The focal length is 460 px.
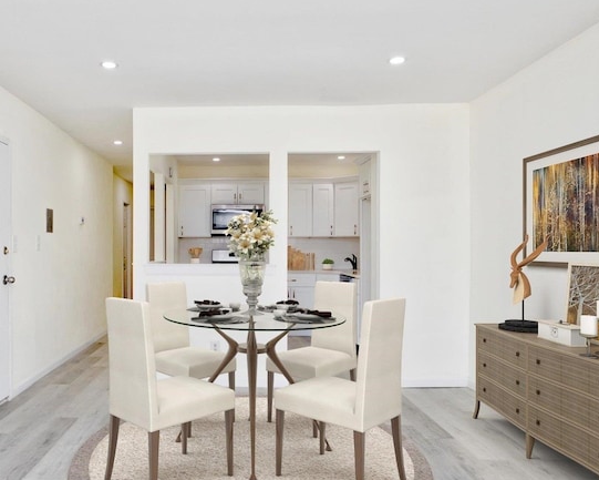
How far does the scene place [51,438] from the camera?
9.53ft

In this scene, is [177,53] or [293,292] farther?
[293,292]

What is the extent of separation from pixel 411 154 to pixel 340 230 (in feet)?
9.17

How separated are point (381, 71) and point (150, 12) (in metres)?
1.64

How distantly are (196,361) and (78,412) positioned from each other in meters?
1.16

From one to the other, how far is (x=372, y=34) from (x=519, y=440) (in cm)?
270

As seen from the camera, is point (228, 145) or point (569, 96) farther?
point (228, 145)

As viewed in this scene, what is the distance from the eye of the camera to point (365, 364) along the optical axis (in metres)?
2.10

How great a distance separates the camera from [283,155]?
4215 millimetres

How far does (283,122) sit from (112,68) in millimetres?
1507

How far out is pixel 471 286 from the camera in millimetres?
4144

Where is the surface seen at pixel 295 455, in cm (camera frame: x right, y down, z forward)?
(-3, 128, 270)

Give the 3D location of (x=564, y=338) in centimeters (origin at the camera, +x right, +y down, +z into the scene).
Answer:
(148, 55, 255)

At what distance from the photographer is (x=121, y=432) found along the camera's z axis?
2.99 m

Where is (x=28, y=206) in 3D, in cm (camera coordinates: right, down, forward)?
(-241, -29, 411)

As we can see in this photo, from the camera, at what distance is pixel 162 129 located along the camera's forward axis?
13.7ft

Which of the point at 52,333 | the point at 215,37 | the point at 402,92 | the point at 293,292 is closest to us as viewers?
the point at 215,37

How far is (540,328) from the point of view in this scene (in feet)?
9.07

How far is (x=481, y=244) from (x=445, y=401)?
4.48 ft

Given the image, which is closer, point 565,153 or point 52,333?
point 565,153

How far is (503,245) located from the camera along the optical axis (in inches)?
145

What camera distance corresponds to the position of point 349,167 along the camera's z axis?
719 cm

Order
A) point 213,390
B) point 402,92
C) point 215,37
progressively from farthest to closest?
1. point 402,92
2. point 215,37
3. point 213,390
